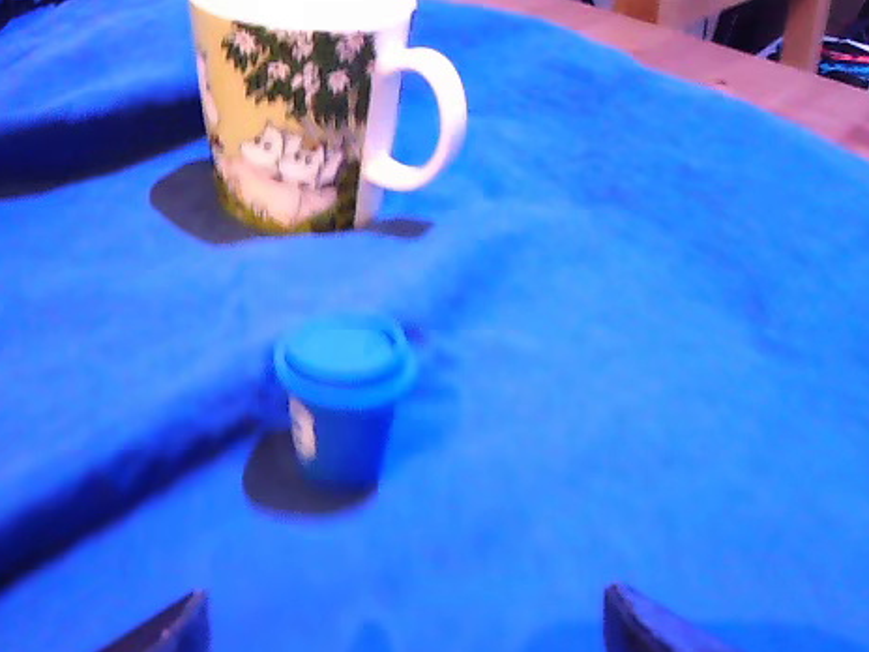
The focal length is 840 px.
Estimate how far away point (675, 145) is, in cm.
36.9
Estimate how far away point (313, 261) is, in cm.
30.8
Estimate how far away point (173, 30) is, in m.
0.374
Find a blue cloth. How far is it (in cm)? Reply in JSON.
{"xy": [686, 315], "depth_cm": 31.0}
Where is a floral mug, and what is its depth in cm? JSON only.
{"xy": [298, 74], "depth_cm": 29.0}
